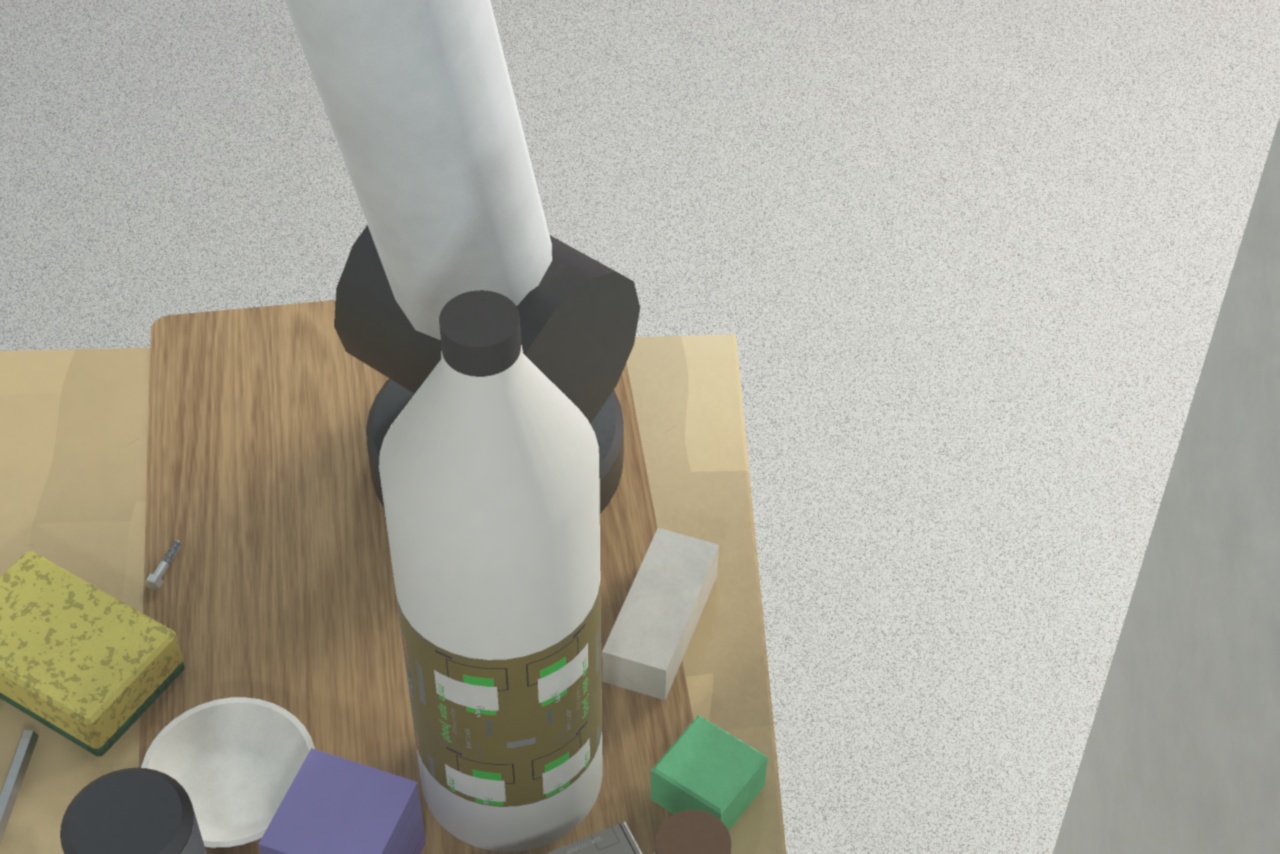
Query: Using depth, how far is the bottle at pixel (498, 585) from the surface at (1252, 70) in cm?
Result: 194.0 cm
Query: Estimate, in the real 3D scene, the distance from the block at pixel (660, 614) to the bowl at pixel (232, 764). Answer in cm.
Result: 22.1 cm
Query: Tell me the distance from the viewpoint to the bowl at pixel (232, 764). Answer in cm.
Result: 98.9 cm
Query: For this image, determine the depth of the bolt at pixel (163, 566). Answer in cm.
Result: 106.6 cm
